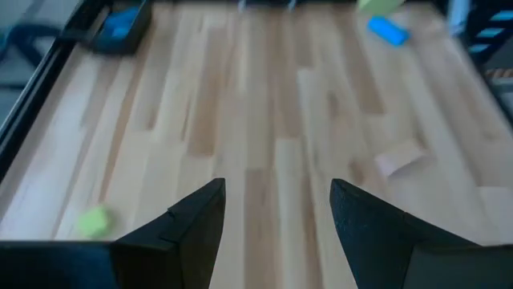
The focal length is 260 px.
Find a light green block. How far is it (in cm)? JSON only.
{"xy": [93, 224], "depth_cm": 30.0}
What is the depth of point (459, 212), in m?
0.33
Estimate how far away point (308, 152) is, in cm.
37.0
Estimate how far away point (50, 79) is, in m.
0.43
